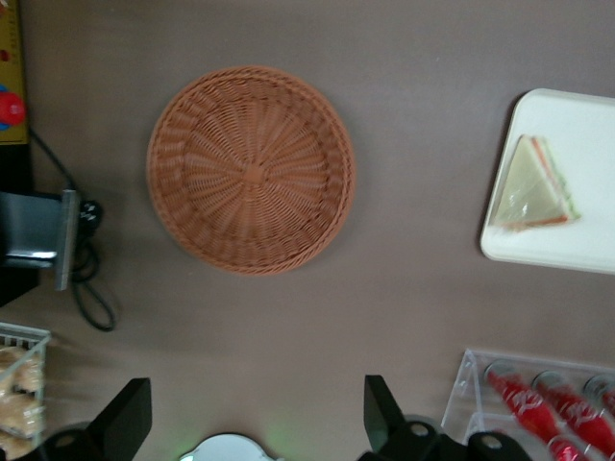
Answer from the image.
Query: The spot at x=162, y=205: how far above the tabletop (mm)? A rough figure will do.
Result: Its height is 55 mm.
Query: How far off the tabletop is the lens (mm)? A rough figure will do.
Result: It's 583 mm up.
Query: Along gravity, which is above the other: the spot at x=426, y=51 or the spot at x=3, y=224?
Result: The spot at x=3, y=224 is higher.
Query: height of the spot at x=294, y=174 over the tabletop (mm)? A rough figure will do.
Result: Its height is 15 mm.
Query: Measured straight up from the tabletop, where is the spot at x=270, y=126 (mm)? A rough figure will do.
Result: It's 18 mm up.
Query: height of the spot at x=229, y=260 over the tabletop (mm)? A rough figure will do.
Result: Its height is 48 mm.
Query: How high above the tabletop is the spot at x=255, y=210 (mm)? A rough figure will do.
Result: Its height is 17 mm.
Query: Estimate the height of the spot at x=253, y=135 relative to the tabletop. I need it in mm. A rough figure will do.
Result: Its height is 17 mm.
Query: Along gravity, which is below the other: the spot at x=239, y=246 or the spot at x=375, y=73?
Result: The spot at x=375, y=73 is lower.
